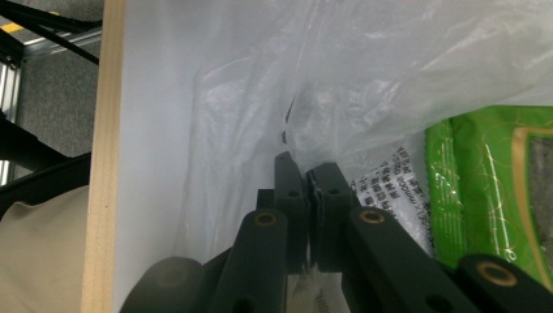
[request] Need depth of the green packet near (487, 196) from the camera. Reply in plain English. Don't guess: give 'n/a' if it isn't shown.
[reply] The depth is 9.5 cm.
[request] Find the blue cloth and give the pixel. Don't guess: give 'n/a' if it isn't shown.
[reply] n/a
